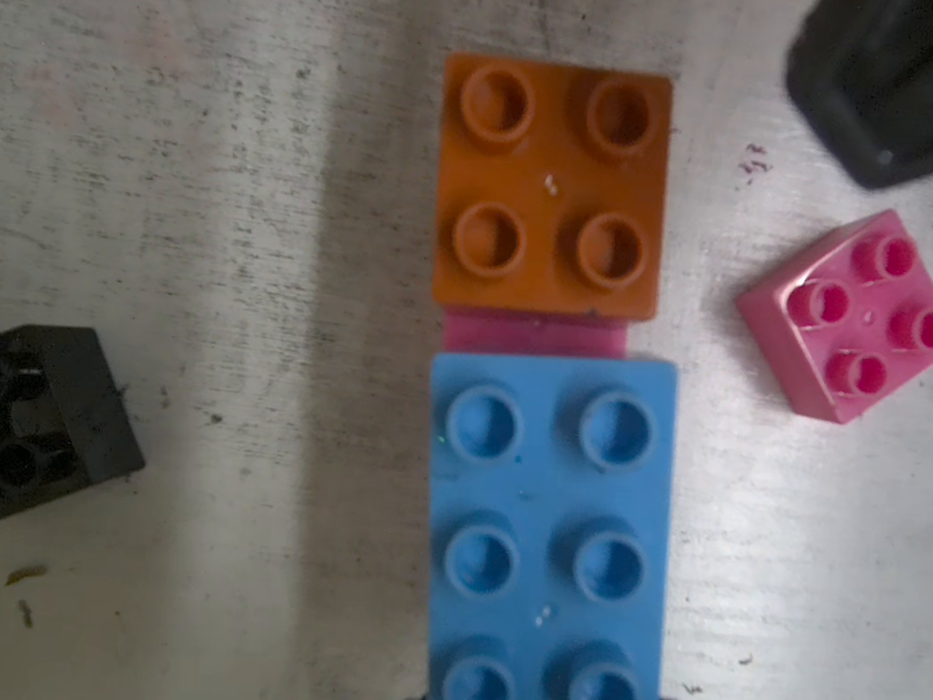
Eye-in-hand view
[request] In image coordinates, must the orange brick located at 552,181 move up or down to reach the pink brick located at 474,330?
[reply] down
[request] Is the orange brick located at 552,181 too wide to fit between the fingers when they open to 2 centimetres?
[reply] Yes
